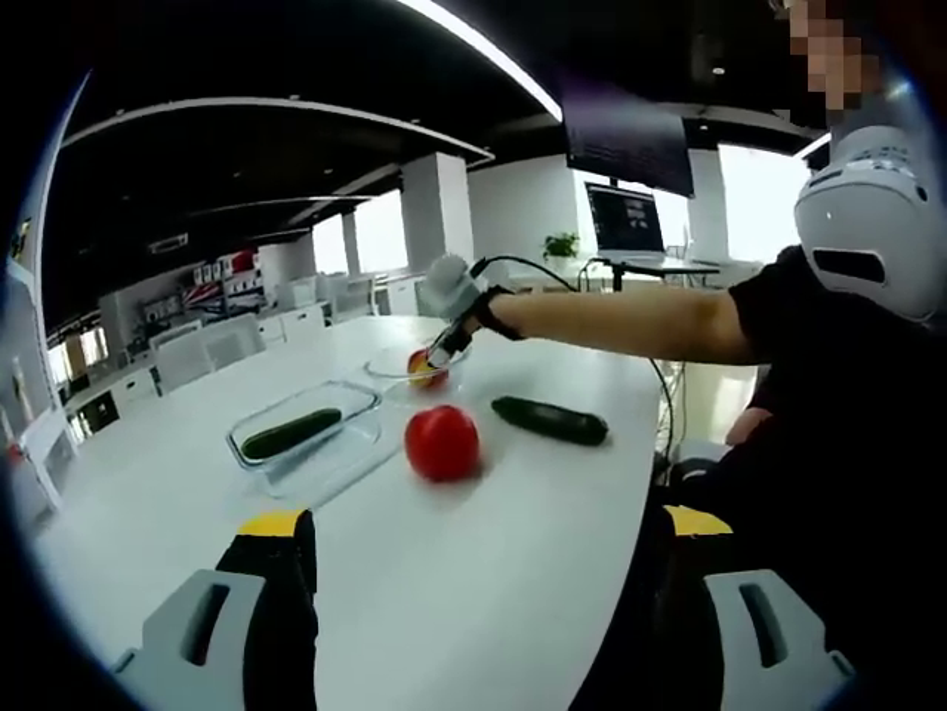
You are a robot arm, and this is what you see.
What's the actual width across the red tomato @ (441, 443)?
[a] 0.071 m
[b] 0.122 m
Answer: a
Please report the distance between the lens and the potted plant @ (560, 251).
[a] 4.942 m
[b] 2.717 m
Answer: b
Which has the larger depth value, the dark green cucumber @ (543, 418) or the red tomato @ (441, 443)?
[a] the red tomato
[b] the dark green cucumber
Answer: b
Range to the monitor @ (623, 137)?
[a] 1.106 m
[b] 0.446 m
[c] 0.283 m
[d] 0.702 m
Answer: d
